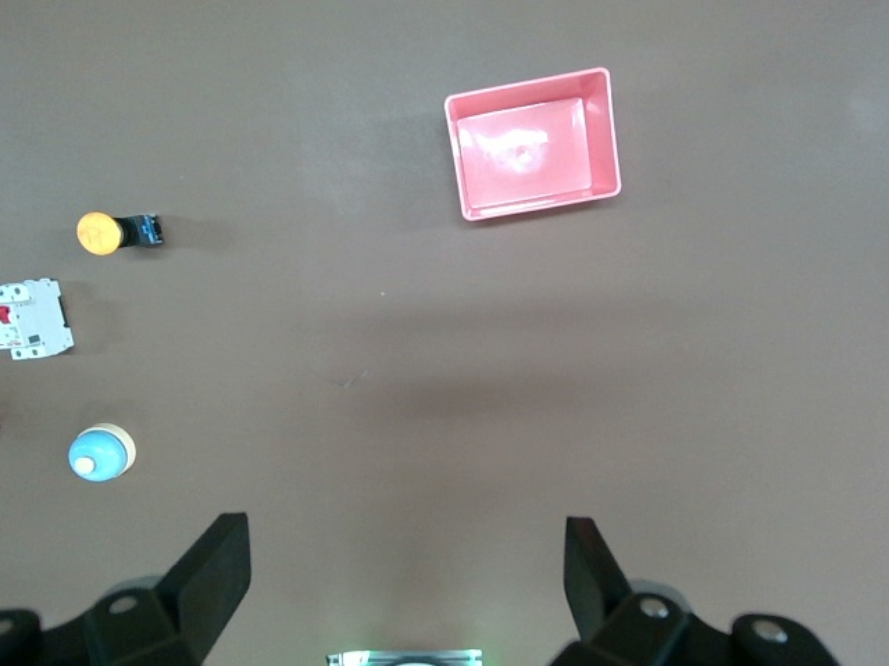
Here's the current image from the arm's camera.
1. Any idea which is longer in real life, the yellow button or the pink box @ (x=532, y=142)?
[a] the yellow button
[b] the pink box
[b]
2. The pink box @ (x=532, y=142) is fixed in place; which horizontal direction should the yellow button be shifted to reach it?
[a] right
[b] left
[a]
